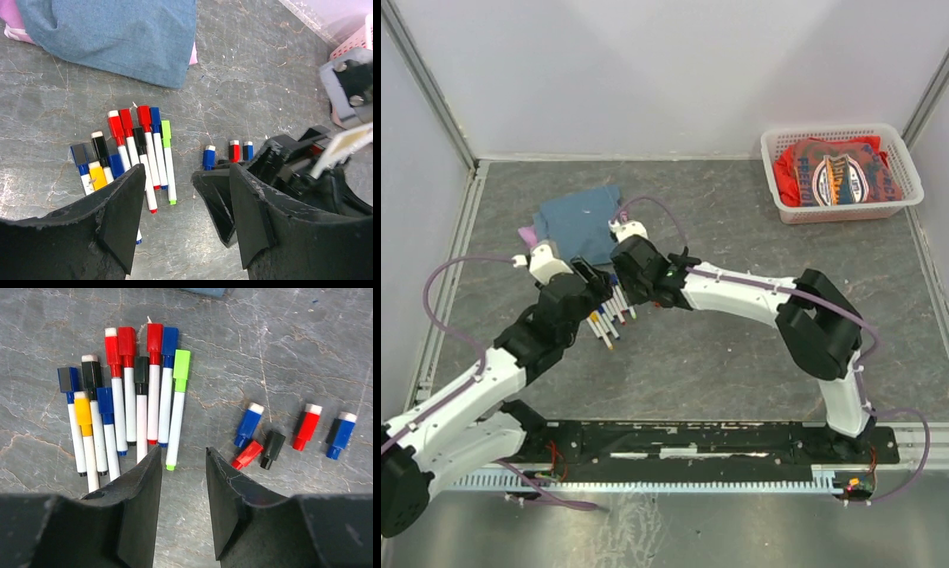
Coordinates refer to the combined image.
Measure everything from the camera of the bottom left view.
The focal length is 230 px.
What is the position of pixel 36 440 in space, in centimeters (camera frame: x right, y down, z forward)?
(-15.2, 1.1, 22.8)

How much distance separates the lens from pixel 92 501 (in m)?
0.06

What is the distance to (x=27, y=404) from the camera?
0.22 meters

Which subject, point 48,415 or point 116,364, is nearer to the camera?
point 116,364

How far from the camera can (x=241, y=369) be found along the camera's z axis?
0.655ft

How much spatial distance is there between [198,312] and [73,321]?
11.4 centimetres

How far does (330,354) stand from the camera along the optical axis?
0.19 metres

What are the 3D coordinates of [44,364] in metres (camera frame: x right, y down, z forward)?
(-0.135, -0.061, 0.216)

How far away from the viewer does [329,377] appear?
19.3 cm

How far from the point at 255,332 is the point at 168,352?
77 mm

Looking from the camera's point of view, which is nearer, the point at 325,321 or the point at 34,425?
the point at 325,321

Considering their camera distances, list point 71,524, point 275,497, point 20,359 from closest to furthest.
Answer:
point 71,524 → point 275,497 → point 20,359

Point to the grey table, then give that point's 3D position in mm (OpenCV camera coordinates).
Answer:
(303, 340), at (99, -75, 191)

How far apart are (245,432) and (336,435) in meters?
0.08

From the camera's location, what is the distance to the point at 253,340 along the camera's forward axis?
19.5cm

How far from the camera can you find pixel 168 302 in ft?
0.65

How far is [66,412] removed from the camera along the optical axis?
0.723ft

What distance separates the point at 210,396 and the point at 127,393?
0.07 meters
